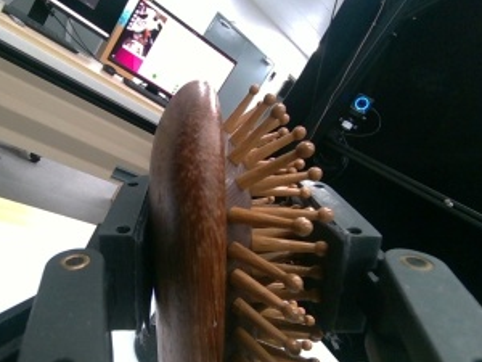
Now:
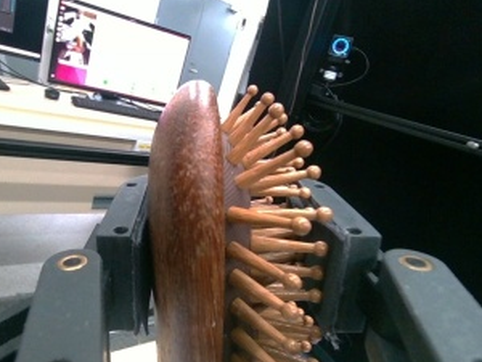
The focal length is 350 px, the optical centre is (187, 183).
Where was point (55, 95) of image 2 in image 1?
[112, 71]
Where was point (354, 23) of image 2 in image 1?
[377, 89]
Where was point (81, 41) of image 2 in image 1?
[147, 35]
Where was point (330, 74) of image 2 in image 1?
[347, 124]
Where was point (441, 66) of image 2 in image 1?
[437, 139]
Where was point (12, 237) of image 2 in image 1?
[25, 184]
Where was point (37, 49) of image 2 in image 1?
[109, 30]
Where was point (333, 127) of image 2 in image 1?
[338, 168]
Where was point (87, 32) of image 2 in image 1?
[154, 30]
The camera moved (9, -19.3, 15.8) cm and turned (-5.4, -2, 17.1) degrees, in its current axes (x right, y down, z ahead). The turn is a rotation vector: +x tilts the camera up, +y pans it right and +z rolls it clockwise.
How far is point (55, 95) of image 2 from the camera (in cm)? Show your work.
Same point in image 1: (112, 71)
Lens distortion: small
With the camera's turn undone = (112, 71) rotated by (5.4, 2, -17.1) degrees = (87, 61)
Parallax in y = 61 − 95 = -34 px
Pixels from centre = 61 − 183 = -122 px
Depth = (focal length × move down − pixels from centre × move ahead) ÷ parallax = (350 × (-19.3) − (-122) × 15.8) ÷ (-34) = (-6755 − (-1927.6)) ÷ (-34) = -4827.4 ÷ (-34) = 142.0 cm
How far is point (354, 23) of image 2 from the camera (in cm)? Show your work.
Same point in image 1: (377, 89)
Lens distortion: small
With the camera's turn undone = (377, 89) rotated by (5.4, 2, -17.1) degrees = (357, -7)
Parallax in y = -7 − 23 = -30 px
Pixels from centre = -7 − 183 = -190 px
Depth = (focal length × move down − pixels from centre × move ahead) ÷ parallax = (350 × (-19.3) − (-190) × 15.8) ÷ (-30) = (-6755 − (-3002)) ÷ (-30) = -3753 ÷ (-30) = 125.1 cm
